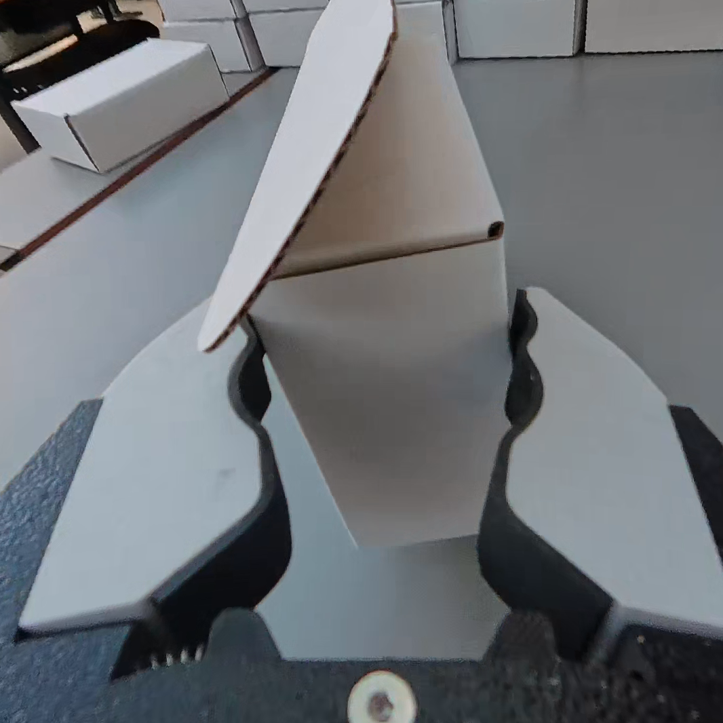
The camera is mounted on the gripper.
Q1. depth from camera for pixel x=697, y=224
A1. 276 mm

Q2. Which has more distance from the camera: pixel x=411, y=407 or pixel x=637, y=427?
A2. pixel x=411, y=407

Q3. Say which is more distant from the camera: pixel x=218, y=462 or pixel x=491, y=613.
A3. pixel x=491, y=613

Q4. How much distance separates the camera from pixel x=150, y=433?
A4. 85 mm

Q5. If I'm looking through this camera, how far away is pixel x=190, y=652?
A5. 70 mm

